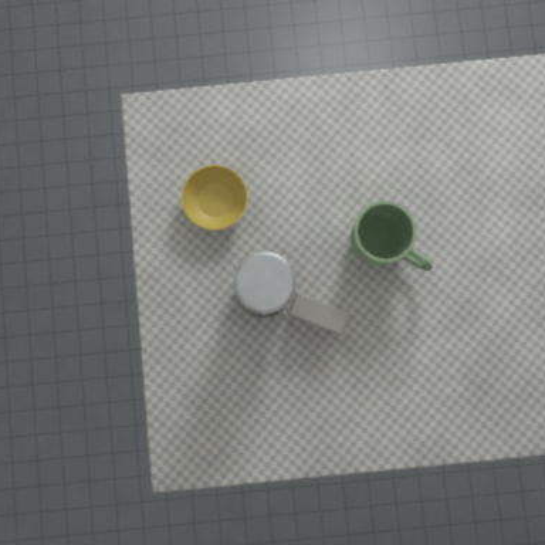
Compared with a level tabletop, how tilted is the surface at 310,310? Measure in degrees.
0
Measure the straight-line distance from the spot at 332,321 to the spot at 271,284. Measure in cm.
12.1
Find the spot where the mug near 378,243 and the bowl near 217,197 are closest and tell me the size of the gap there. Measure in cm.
14.1
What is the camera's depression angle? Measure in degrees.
83
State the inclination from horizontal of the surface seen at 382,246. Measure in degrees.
0
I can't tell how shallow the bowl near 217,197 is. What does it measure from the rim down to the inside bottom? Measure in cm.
2.0
